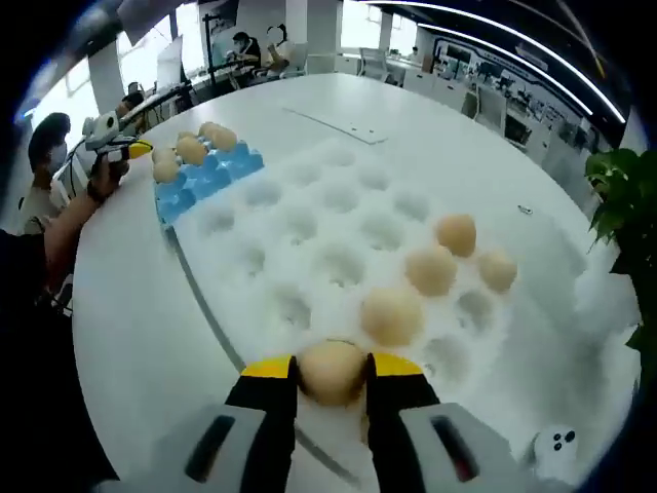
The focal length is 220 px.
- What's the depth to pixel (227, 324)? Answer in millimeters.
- 127 millimeters
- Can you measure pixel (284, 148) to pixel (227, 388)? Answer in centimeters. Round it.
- 33 centimeters
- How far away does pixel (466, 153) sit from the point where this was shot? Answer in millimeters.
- 356 millimeters
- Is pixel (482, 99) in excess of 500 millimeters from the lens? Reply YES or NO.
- YES
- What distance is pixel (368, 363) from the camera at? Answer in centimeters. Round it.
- 10 centimeters
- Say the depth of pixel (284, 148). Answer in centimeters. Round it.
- 31 centimeters
